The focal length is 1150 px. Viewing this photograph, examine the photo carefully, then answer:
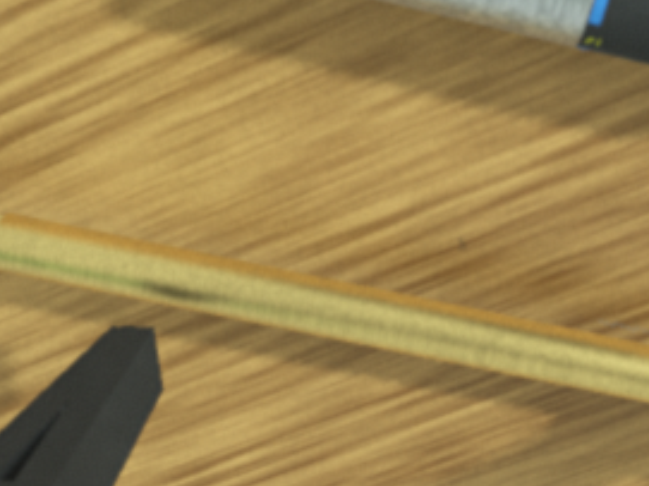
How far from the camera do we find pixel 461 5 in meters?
0.099

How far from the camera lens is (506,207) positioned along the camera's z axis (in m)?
0.121

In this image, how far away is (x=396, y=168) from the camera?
0.121 metres

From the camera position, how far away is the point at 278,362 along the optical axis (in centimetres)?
13.5

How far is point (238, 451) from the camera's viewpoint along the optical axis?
142 mm
